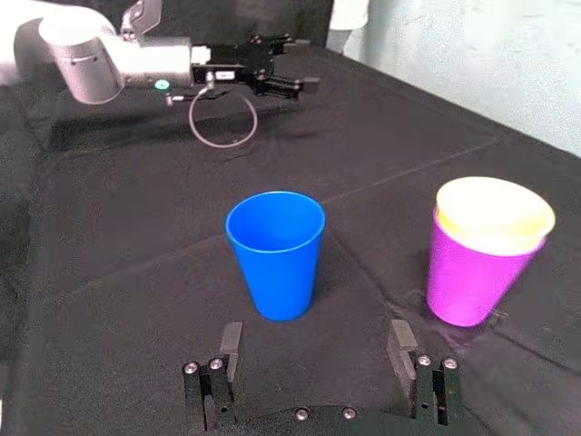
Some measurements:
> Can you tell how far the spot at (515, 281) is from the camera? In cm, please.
29.1 cm
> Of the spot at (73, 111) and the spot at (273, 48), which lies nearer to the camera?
the spot at (273, 48)
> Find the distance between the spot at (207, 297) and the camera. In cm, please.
29.2 cm
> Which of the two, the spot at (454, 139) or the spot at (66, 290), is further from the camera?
the spot at (454, 139)
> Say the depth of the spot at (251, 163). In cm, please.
45.3 cm
